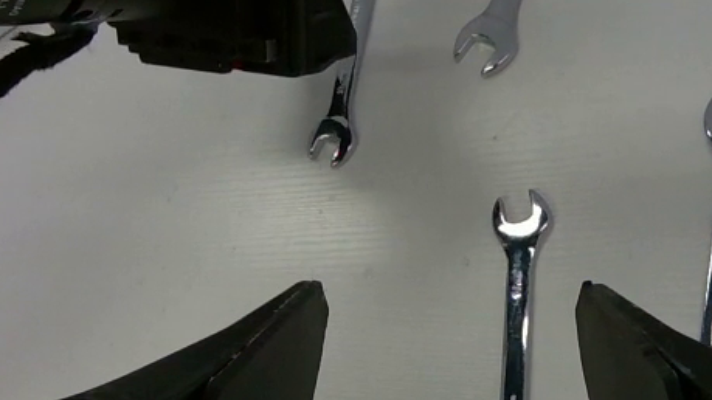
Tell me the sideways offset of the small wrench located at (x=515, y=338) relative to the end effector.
1.2 in to the right
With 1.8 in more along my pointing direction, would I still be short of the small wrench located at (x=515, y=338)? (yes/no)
yes
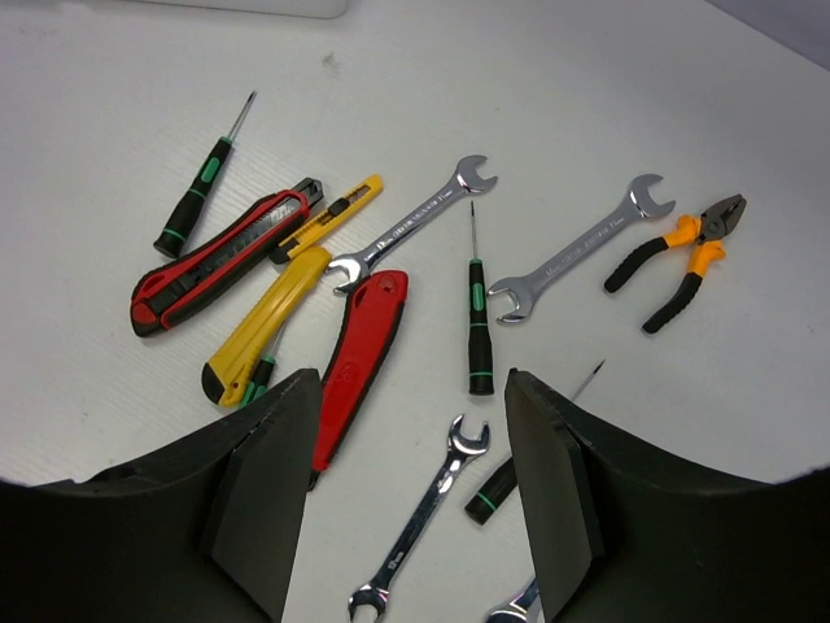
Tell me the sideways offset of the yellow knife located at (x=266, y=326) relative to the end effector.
3.8 in to the left
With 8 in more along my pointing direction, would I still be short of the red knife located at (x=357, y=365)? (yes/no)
no
